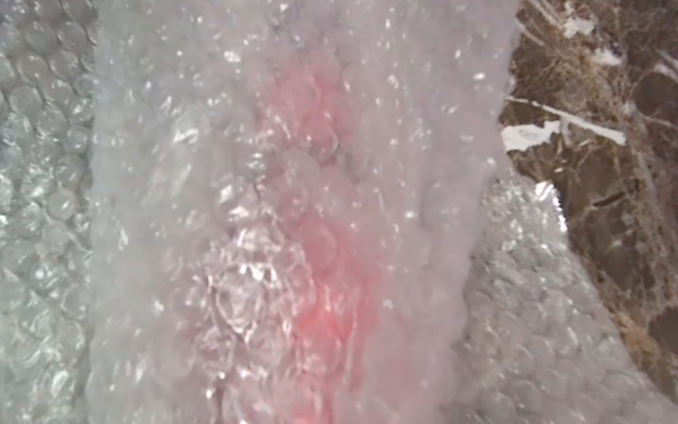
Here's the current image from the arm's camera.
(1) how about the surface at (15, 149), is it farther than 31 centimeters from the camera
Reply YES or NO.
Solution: NO
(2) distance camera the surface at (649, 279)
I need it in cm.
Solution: 21.7
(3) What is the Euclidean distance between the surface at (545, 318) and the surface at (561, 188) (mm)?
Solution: 53
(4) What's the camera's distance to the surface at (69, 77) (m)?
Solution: 0.178
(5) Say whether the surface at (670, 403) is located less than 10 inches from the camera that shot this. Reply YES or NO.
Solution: YES
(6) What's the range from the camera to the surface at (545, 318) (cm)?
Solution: 19.1
